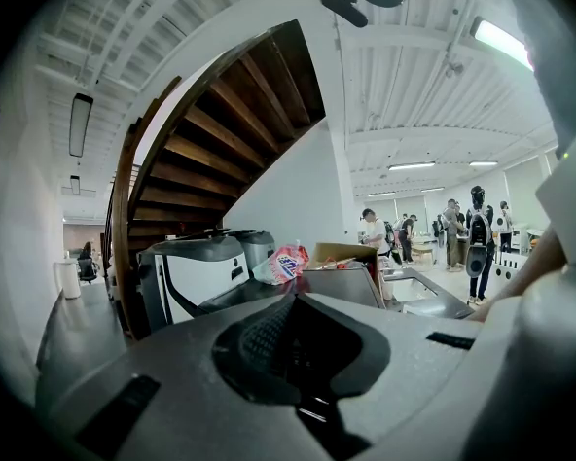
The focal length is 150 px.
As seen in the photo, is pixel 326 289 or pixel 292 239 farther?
pixel 292 239

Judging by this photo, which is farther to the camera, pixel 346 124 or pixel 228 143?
pixel 346 124

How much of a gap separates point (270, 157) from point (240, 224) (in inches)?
40.16

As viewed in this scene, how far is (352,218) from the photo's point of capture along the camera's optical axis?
2224 millimetres

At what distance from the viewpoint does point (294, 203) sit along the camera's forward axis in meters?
1.814

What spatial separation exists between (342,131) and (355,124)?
0.427 m

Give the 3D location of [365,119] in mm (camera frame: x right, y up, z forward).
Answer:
(1137, 1635, 1674)

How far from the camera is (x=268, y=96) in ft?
3.224

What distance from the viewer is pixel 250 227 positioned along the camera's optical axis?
2.013 m

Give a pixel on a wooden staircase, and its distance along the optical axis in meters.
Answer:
(224, 141), 1.137 meters

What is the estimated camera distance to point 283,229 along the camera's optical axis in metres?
1.879

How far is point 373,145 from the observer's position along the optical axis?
2.341 metres

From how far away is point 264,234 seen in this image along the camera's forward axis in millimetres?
1519

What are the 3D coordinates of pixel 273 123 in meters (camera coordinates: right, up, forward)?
(-0.156, 1.143, 1.340)

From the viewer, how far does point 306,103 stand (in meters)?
1.380

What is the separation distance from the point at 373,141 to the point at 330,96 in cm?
135.0

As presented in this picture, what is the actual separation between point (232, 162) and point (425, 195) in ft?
18.691
